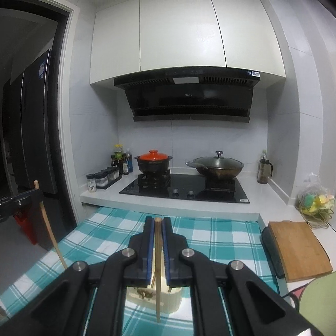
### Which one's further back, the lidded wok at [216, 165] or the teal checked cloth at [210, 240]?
the lidded wok

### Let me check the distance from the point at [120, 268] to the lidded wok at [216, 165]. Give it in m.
0.850 m

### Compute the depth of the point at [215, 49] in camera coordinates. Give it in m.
0.679 m

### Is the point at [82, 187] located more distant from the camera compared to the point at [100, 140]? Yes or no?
no

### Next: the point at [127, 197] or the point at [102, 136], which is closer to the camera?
the point at [127, 197]

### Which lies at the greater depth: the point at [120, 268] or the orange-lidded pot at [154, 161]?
the orange-lidded pot at [154, 161]

